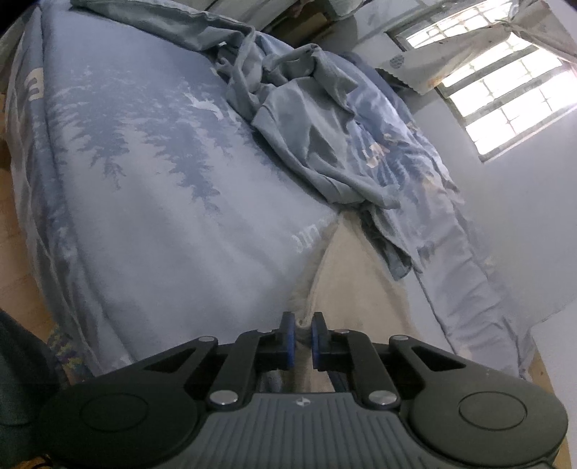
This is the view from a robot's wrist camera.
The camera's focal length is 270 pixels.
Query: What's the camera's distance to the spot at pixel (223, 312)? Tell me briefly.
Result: Looks like 18.2 centimeters.
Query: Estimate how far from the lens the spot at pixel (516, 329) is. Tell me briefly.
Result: It's 103.4 centimeters away.
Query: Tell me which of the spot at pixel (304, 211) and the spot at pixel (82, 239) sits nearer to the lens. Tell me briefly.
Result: The spot at pixel (82, 239) is nearer.
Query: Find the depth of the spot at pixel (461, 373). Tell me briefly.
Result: The spot at pixel (461, 373) sits about 6.3 centimeters away.
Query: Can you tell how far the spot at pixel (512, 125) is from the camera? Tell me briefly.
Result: Approximately 109.0 centimeters.
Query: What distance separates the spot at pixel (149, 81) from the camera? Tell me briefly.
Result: Roughly 21.3 centimeters.
